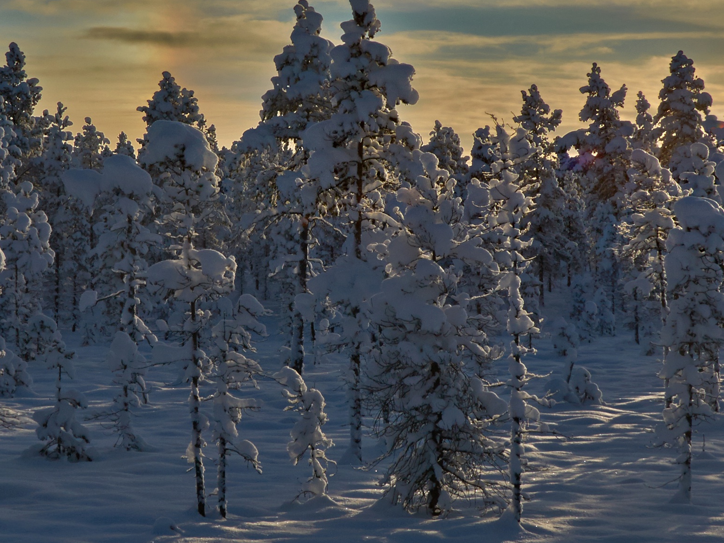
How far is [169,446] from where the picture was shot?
109 ft

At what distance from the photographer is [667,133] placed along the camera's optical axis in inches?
2494

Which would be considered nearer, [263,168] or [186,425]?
[186,425]

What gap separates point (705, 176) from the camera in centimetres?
3623

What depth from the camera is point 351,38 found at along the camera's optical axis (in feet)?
89.9

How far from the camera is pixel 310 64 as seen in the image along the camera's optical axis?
3081 centimetres

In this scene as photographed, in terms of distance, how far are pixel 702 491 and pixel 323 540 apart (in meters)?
11.9

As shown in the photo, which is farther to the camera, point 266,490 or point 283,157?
point 283,157

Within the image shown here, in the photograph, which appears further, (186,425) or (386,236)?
(186,425)

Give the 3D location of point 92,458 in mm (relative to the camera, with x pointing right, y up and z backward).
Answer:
(-7585, -5221, -29805)

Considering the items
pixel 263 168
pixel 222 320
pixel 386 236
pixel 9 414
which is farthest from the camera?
pixel 263 168

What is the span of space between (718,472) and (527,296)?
31.8 metres

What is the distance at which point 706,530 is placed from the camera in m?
23.8

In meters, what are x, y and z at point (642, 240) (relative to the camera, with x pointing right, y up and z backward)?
(10.14, 1.20, -40.15)

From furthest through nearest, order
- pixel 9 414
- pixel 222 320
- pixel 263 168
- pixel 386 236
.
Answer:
pixel 263 168
pixel 9 414
pixel 386 236
pixel 222 320

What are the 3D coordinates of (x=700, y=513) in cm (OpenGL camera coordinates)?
(769, -551, -2574)

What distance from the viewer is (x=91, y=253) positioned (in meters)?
56.8

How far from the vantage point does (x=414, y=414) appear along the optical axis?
2358 centimetres

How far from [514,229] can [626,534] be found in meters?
9.84

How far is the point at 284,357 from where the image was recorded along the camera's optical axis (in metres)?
61.5

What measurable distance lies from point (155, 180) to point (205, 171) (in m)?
8.05

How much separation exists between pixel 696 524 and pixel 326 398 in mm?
22921

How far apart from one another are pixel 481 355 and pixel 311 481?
536 centimetres
